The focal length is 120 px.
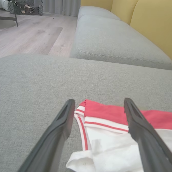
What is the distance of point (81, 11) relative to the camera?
1861 mm

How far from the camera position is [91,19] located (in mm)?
1147

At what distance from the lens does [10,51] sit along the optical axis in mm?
1252

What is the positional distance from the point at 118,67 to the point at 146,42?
1.685ft

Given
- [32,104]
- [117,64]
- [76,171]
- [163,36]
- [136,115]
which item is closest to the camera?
[136,115]

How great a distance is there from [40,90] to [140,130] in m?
0.24

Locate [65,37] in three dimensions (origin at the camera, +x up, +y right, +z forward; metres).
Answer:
(0.677, -0.283, 1.801)

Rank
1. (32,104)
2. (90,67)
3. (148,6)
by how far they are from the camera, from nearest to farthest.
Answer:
(32,104)
(90,67)
(148,6)

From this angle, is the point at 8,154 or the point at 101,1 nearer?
the point at 8,154

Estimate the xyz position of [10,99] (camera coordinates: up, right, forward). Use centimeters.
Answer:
(-2.5, -14.4, 24.8)

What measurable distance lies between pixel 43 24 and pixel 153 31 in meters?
1.93

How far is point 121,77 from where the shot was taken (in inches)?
13.52

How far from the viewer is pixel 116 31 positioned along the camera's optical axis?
33.54 inches

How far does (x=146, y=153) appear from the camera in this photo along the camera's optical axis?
0.203ft

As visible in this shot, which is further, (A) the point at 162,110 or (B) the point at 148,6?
(B) the point at 148,6

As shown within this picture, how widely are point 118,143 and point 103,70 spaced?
24.1 centimetres

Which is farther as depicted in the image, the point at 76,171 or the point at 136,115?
the point at 76,171

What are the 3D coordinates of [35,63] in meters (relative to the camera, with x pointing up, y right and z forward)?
(0.063, -0.143, 0.373)

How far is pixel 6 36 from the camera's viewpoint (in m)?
1.57

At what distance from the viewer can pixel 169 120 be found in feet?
0.68

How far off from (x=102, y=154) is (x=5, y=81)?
0.866 feet

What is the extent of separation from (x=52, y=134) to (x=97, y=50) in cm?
56.5

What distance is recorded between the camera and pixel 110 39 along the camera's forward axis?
2.274ft
